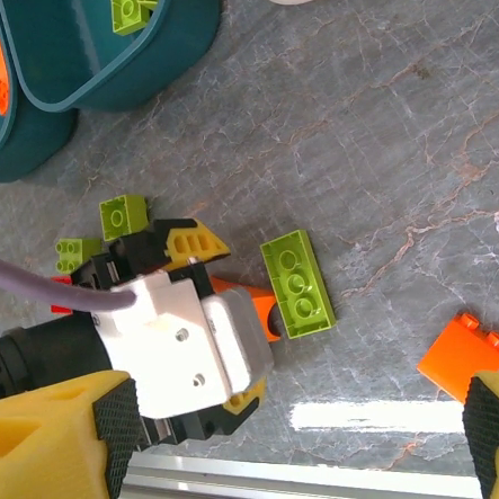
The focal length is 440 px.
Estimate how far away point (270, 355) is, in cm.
19.9
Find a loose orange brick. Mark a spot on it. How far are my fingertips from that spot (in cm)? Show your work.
Where the fingertips would meet: at (300, 390), depth ≈ 9.3 cm
Loose orange brick: at (463, 355), depth ≈ 22.0 cm
Forward = object depth - fingertip depth = 22.0 - 9.3 = 12.7 cm
Right of the fingertips ≈ 8.3 cm
Down from the fingertips ≈ 3.0 cm
Distance = √(forward² + right² + down²) = √(12.7² + 8.3² + 3.0²) = 15.5 cm
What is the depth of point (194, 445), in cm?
34.0
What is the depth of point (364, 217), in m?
0.27
